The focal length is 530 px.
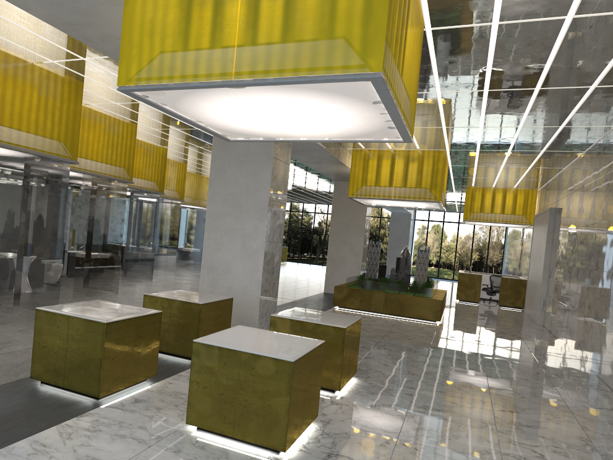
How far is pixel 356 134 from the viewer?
827 cm

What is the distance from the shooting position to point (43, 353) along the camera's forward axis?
6991 millimetres

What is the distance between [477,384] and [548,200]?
15924mm

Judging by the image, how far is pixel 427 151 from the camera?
19.6 meters

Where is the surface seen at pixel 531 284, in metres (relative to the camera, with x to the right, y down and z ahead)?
(9.64, 2.43, 26.29)

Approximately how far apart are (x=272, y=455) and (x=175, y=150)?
18.7 meters

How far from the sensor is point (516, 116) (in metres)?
14.2

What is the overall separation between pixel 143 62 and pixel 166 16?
1.90 ft

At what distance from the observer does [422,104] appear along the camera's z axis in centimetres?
1338

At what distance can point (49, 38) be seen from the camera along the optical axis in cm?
935

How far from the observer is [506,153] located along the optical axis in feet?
64.8

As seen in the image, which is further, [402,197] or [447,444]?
[402,197]

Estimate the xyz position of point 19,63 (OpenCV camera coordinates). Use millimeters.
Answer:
(-6026, -3592, 10308)

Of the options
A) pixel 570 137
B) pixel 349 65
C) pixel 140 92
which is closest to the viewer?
pixel 349 65

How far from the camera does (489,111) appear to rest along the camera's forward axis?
13.8 metres

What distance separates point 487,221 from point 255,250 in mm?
19580

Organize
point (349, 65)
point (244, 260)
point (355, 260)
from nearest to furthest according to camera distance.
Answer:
point (349, 65)
point (244, 260)
point (355, 260)

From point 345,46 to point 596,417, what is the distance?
26.5 feet

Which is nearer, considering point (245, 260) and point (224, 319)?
point (224, 319)

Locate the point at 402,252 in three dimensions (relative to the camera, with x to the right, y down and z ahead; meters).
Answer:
(3.94, 0.96, 24.13)

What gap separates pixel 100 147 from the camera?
615 inches

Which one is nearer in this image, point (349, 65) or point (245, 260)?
point (349, 65)

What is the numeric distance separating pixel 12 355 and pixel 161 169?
14814 millimetres
